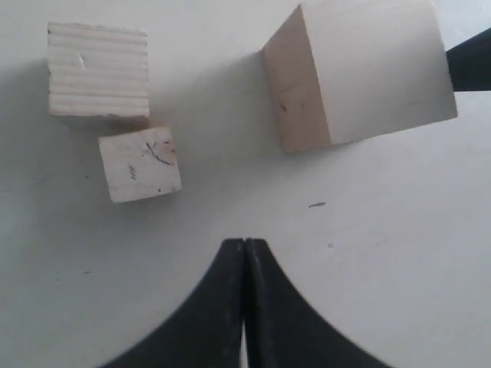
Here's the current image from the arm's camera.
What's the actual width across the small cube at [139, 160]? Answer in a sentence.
That'd be about 1.5 inches.
